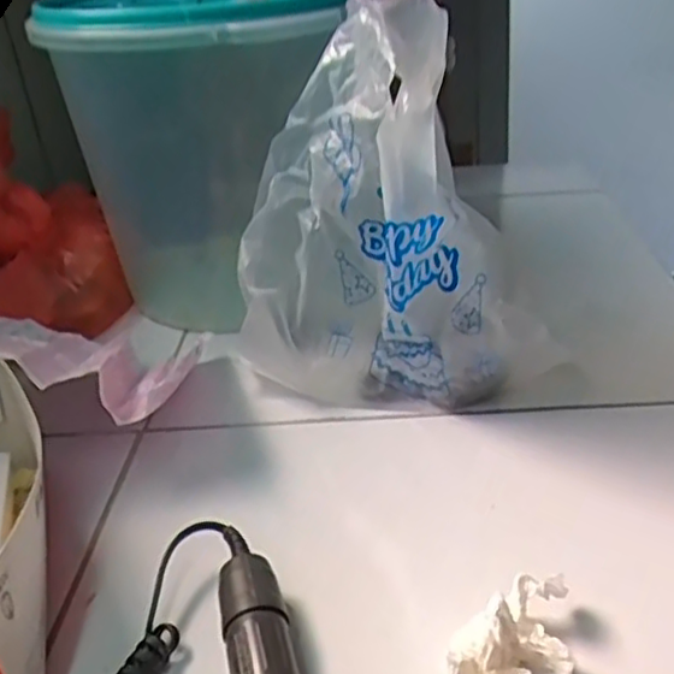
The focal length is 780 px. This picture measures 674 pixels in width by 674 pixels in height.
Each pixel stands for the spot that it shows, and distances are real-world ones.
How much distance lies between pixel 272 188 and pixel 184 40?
107 millimetres

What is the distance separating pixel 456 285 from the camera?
46.2cm

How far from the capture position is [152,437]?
0.51 m

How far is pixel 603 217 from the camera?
0.86m

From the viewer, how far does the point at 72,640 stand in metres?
0.37

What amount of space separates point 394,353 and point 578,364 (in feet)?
0.42

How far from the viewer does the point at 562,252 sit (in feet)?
3.01

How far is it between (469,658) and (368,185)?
10.47 inches

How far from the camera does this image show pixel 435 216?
0.42m

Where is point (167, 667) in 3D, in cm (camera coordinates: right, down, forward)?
(-7.4, 14.5, 34.3)

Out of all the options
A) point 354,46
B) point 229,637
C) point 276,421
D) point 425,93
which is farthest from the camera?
point 276,421

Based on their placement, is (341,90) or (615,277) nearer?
(341,90)

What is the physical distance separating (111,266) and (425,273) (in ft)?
0.96

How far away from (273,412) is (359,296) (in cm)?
9.6

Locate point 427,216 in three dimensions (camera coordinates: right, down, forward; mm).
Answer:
(49, -65, 419)

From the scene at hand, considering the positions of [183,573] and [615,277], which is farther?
[615,277]

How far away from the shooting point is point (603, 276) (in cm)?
91.5

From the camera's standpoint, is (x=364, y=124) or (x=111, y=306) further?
(x=111, y=306)

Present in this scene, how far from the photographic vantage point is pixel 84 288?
0.61 m

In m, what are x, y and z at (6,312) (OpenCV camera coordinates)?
(-0.245, -0.018, 0.591)

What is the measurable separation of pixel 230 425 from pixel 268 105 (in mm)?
229

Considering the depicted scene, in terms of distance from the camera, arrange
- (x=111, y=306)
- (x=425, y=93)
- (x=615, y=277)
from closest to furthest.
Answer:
(x=425, y=93) < (x=111, y=306) < (x=615, y=277)

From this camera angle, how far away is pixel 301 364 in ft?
1.70
